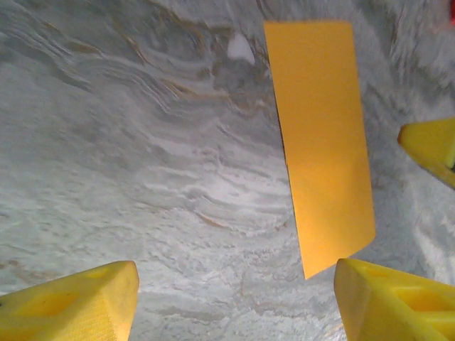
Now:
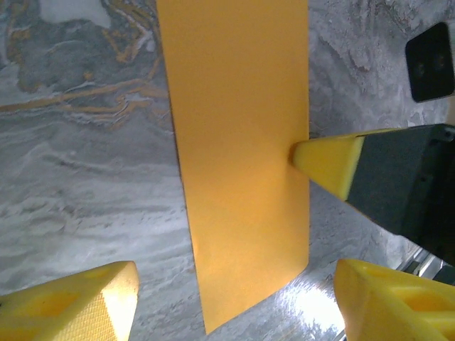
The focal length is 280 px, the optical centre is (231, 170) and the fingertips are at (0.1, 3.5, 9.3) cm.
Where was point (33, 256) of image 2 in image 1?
[201, 181]
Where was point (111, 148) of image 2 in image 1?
[245, 129]
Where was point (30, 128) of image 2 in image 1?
[213, 109]
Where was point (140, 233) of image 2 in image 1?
[252, 188]
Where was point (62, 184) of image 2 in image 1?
[221, 143]
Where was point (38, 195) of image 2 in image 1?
[210, 146]
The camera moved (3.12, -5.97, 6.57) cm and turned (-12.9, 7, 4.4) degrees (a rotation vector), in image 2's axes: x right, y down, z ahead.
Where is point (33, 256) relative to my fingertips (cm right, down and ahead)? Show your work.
Same point in image 1: (201, 181)
Lens distortion: small
Without the rotation = (201, 181) rotated by (12.9, -7, -4.4) degrees = (163, 121)
Shift in y = 121 - 256 = -135 px
Pixels from centre = 121 - 170 = -49 px
Depth = (focal length * move down - pixels from centre * move ahead) / shift = (280 * (-5.97) - (-49) * 6.57) / (-135) = (-1671.6 - (-321.93)) / (-135) = -1349.67 / (-135) = 10.0 cm
Right of the camera = (x - centre x) * depth / focal length = (33 - 231) * 10.0 / 280 = -7.1 cm
Down from the camera = (y - centre y) * depth / focal length = (256 - 170) * 10.0 / 280 = 3.1 cm
From the fingertips = (right, down, depth) - fingertips = (-7.1, 3.1, 10.0) - (0.1, 3.5, 9.3) = (-7.2, -0.4, 0.7) cm
Between the fingers? no
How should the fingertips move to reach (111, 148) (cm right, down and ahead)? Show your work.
Same point in image 1: (245, 129)
Lens distortion: small
Without the rotation = (245, 129) rotated by (12.9, -7, -4.4) degrees = (204, 61)
Shift in x = 204 - 111 = 93 px
Pixels from centre = 204 - 231 = -27 px
Depth = (focal length * move right - pixels from centre * move ahead) / shift = (280 * 3.12 - (-27) * 6.57) / 93 = (873.6 - (-177.39)) / 93 = 1050.99 / 93 = 11.3 cm
Right of the camera = (x - centre x) * depth / focal length = (111 - 231) * 11.3 / 280 = -4.8 cm
Down from the camera = (y - centre y) * depth / focal length = (148 - 170) * 11.3 / 280 = -0.9 cm
From the fingertips = (right, down, depth) - fingertips = (-4.8, -0.9, 11.3) - (0.1, 3.5, 9.3) = (-4.9, -4.4, 2.0) cm
Between the fingers? no
